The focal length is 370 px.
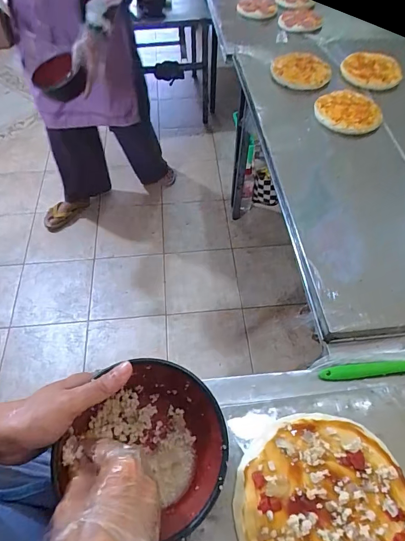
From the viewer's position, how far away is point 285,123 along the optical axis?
31.98 inches

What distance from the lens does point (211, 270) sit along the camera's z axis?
4.995ft

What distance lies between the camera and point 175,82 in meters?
1.791

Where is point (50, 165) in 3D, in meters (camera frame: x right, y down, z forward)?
(-0.749, -0.517, 1.817)

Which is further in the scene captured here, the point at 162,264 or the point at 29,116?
the point at 29,116

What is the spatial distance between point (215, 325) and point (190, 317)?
101mm

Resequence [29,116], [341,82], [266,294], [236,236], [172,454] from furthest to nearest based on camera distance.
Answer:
[29,116]
[236,236]
[266,294]
[341,82]
[172,454]

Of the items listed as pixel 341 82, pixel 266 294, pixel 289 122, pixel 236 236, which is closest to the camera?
pixel 289 122

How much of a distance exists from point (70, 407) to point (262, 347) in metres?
1.094

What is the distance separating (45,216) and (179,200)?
0.610 metres

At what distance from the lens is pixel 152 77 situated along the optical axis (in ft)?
5.760

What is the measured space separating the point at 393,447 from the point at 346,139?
0.633 m

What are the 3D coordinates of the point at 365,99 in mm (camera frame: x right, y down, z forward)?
(371, -390, 840)

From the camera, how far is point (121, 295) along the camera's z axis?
1479mm

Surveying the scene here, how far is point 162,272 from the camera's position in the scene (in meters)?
1.531

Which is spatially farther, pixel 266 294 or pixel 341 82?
pixel 266 294

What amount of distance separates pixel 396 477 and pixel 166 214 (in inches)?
54.48

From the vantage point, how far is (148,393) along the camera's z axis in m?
0.375

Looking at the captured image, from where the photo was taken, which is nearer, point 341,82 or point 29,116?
point 341,82

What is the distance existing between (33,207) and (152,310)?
2.525 feet

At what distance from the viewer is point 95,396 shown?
1.005 ft

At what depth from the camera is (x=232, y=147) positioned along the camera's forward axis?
6.095 ft

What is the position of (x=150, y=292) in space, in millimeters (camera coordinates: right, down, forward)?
(-207, 87, 1469)
